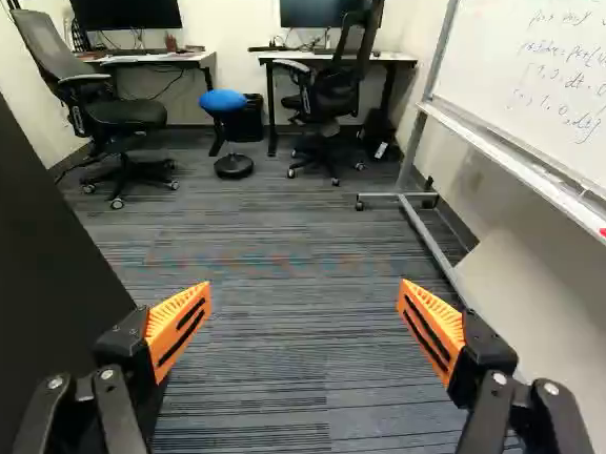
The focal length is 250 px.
Query: Checking: how far is the door at 16,221 from my camera right now? Tell me briefly.
Result: About 1.2 ft from the camera.
Query: how far is it the door at 16,221 to the blue stool at 223,100
Tell me briefly.
Result: The distance is about 5.0 ft.
Query: Quick one: how much further out is the spot at pixel 526,360 than the spot at pixel 539,102? Tell me briefly.
Result: It's 0.5 ft deeper.
Query: Please report the distance between the lens and the blue stool at 223,100. Tell me briefly.
Result: Close to 5.4 ft.
Query: Is the spot at pixel 478,235 more in the foreground than the spot at pixel 75,320? True or false?
Result: false
